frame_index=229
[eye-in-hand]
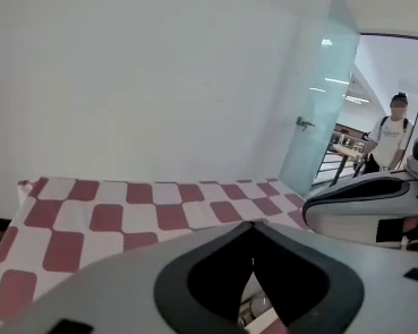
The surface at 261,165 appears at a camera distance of 148.8 centimetres.
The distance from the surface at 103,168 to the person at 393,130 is 251.5 centimetres.
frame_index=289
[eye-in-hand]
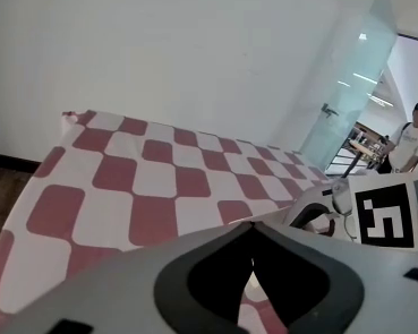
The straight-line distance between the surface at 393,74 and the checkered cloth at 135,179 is 347.3 centimetres.
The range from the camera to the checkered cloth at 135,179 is 30.3 centimetres.
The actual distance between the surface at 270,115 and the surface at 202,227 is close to 119.7 centimetres.
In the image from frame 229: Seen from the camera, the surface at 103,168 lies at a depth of 98.2 centimetres.
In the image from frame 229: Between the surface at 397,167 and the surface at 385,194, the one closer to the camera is the surface at 385,194.
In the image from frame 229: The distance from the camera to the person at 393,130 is 109.1 centimetres.
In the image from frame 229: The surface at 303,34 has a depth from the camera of 99.1 centimetres.
